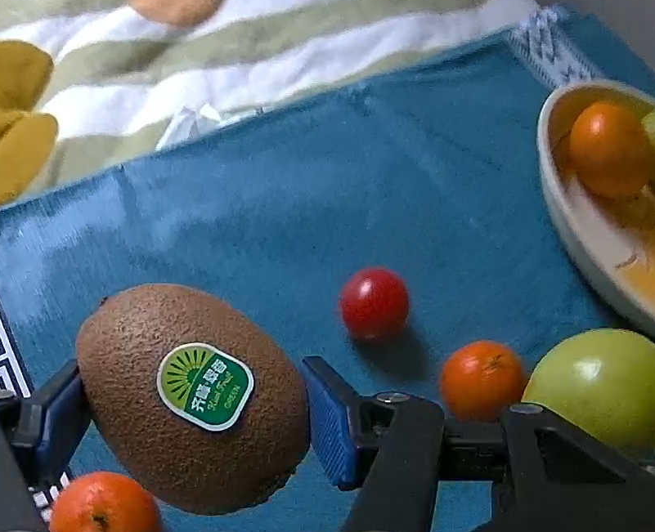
depth of the kiwi seen at [191, 399]: 12.5 cm
nearer item, point [616, 205] vs the loose tomato seen at [373, 304]: the loose tomato seen at [373, 304]
the bowl seen at [554, 157] z distance from camera: 34.9 cm
the kiwi seen at [191, 399] to the bowl seen at [554, 157] straight line: 29.5 cm
lens-to-point [358, 87] distance: 36.8 cm
